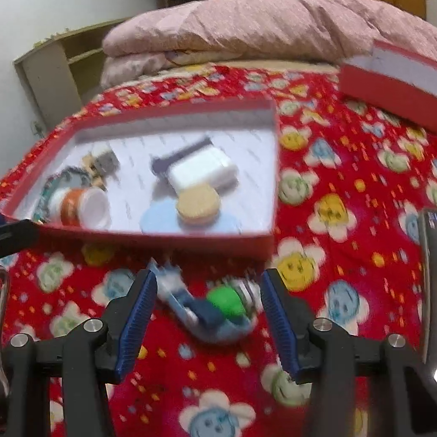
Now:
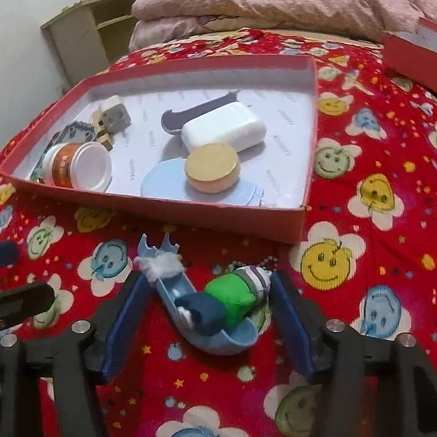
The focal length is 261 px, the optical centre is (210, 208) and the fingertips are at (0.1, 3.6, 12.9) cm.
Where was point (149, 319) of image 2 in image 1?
[161, 326]
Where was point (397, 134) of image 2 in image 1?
[350, 159]
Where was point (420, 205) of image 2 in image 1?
[370, 216]
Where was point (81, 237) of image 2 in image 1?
[91, 269]
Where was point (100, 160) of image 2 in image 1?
[101, 203]
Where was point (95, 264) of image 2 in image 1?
[107, 291]
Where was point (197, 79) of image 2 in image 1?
[173, 123]
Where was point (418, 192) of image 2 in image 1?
[368, 206]
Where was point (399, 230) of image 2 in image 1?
[353, 239]
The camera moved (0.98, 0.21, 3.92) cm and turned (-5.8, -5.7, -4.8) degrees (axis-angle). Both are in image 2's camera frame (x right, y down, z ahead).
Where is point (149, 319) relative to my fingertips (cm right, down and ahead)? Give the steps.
Same point in image 1: (161, 326)
Lens distortion: large, but it has little effect on this depth
With the camera's turn undone = (161, 326) rotated by (5.8, 5.7, 4.8) degrees = (181, 291)
Disparity in x = 181 - 149 = 32 px
Pixels from centre = 181 - 210 = -29 px
Depth = (focal length * move right - pixels from centre * move ahead) / disparity = (261 * 0.98 - (-29) * 3.92) / 32 = (255.78 - (-113.68)) / 32 = 369.46 / 32 = 11.5 cm
Right of the camera ~ -3.0 cm
Down from the camera ~ 5.4 cm
Offset = (right, down, depth) - fingertips = (-3.0, 5.4, 11.5) - (0.1, 3.6, 12.9) = (-3.1, 1.8, -1.4) cm
Between the fingers? maybe
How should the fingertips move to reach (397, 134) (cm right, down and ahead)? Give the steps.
Same point in image 1: (350, 159)
Lens distortion: too large to triangulate
Estimated depth ~ 16.2 cm
Right of the camera ~ 14.9 cm
Down from the camera ~ -5.9 cm
Offset = (right, down, depth) - fingertips = (14.9, -5.9, 16.2) - (0.1, 3.6, 12.9) = (14.8, -9.5, 3.3) cm
Between the fingers? no
